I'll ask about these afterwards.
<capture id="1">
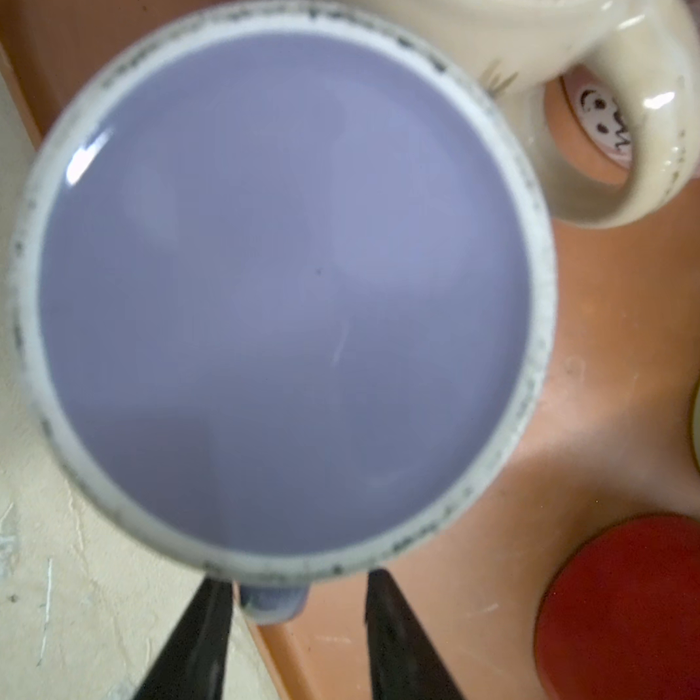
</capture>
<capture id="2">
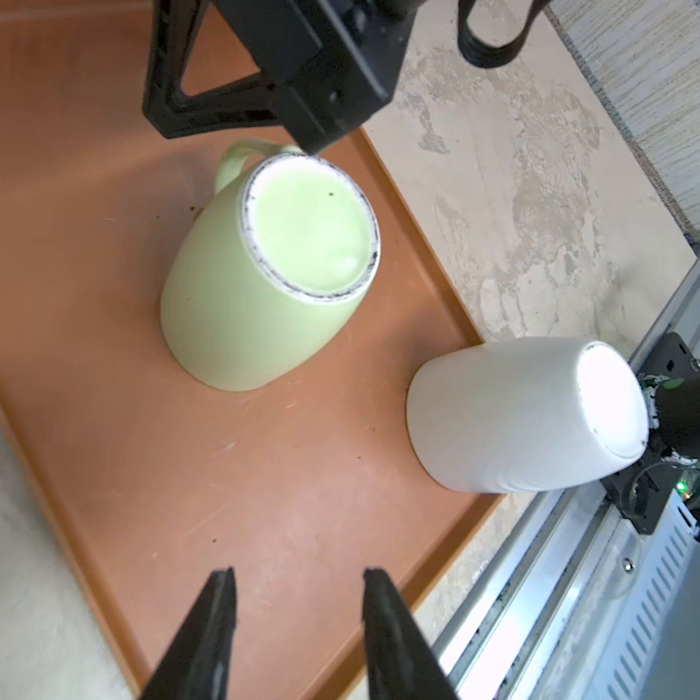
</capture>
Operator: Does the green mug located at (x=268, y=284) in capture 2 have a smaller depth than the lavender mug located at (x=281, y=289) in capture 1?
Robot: no
